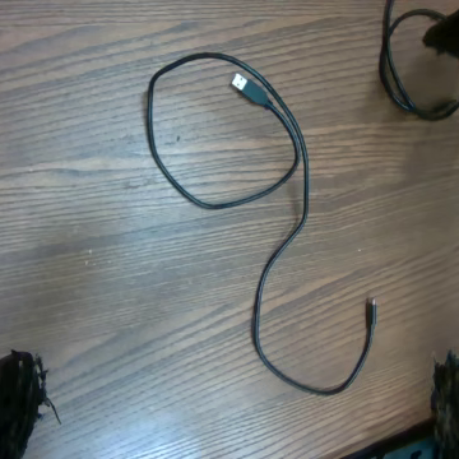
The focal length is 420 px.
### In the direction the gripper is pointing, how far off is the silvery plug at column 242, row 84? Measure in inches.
14.4

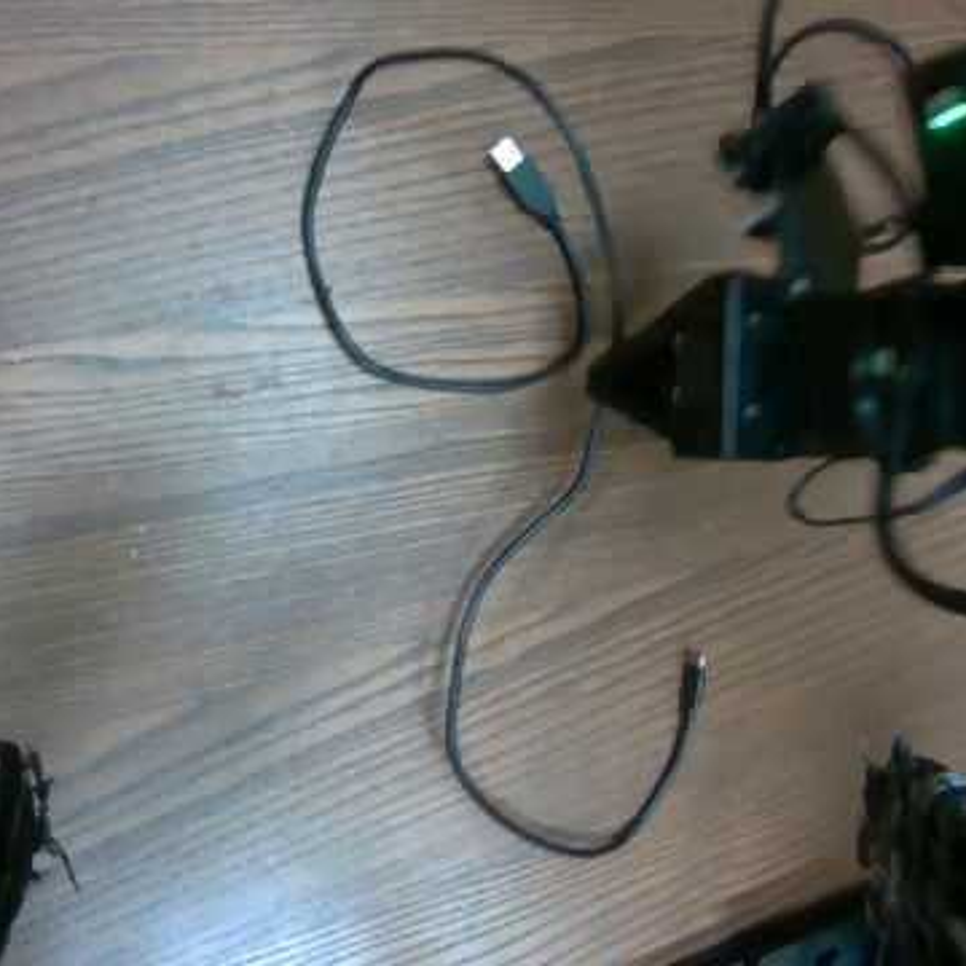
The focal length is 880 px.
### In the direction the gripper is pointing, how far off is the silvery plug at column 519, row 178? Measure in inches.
15.2

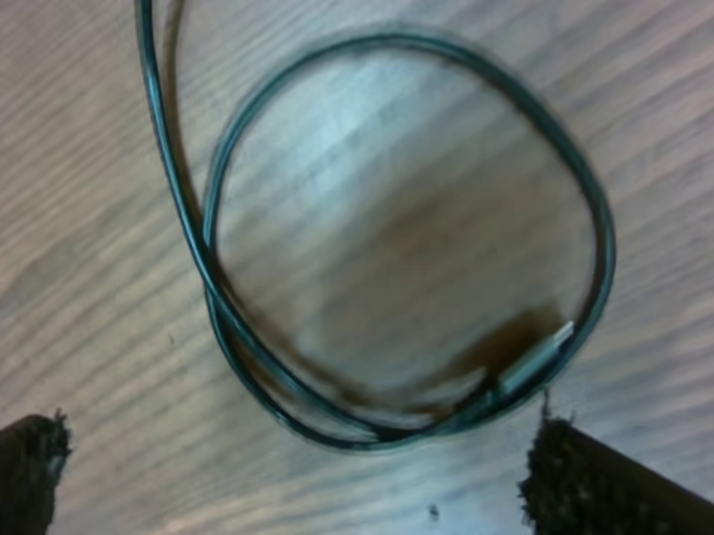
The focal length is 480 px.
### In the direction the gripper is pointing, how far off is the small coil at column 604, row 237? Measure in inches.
2.5

